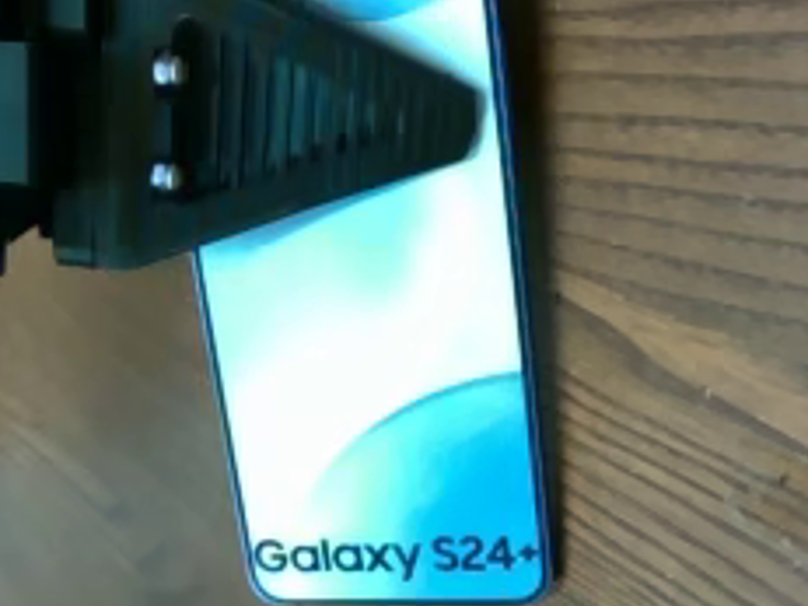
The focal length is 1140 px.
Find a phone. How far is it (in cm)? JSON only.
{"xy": [365, 292], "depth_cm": 26.1}
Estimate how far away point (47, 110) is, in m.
0.216
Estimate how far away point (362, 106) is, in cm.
23.4
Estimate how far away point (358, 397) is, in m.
0.270
